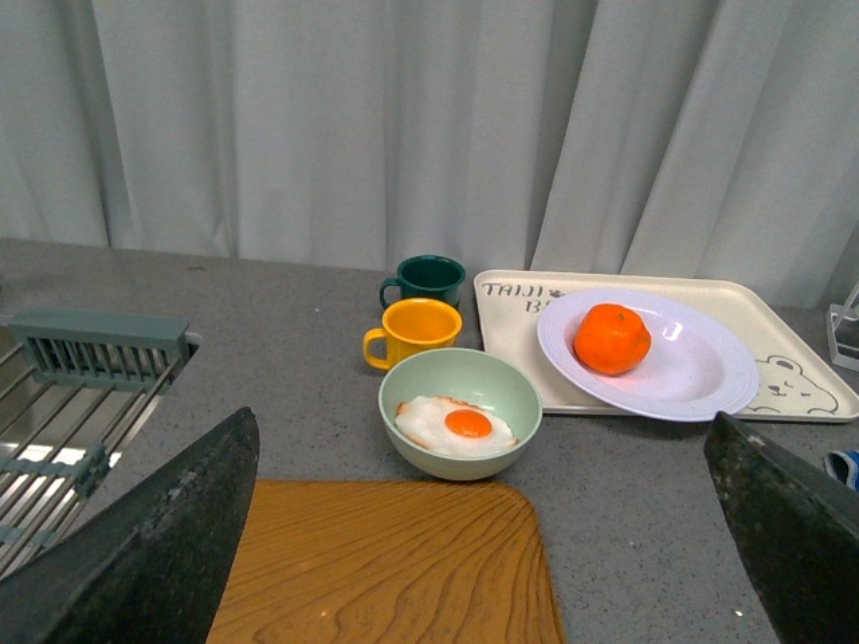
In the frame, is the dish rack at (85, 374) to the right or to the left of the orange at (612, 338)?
left
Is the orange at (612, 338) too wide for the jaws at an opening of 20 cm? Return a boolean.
false
